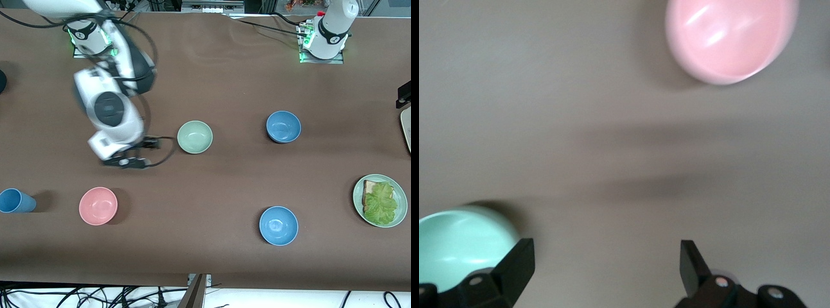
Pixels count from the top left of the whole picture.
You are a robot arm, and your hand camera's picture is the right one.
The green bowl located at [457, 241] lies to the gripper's left.
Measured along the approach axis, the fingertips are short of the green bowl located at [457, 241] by 0.170 m.
